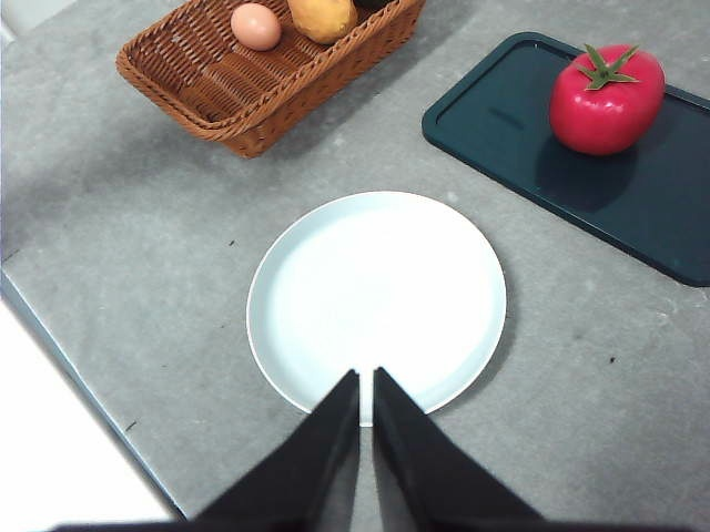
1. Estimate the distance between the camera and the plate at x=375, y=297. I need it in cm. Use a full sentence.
The distance between the camera and the plate at x=375, y=297 comes out to 37.1 cm.
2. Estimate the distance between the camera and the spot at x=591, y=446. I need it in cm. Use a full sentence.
The distance between the camera and the spot at x=591, y=446 comes out to 30.1 cm.
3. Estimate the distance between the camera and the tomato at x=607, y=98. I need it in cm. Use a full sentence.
The distance between the camera and the tomato at x=607, y=98 comes out to 35.3 cm.
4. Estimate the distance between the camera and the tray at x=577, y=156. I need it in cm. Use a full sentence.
The distance between the camera and the tray at x=577, y=156 comes out to 40.6 cm.
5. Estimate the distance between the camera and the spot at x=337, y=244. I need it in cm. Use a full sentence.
The distance between the camera and the spot at x=337, y=244 comes out to 40.0 cm.
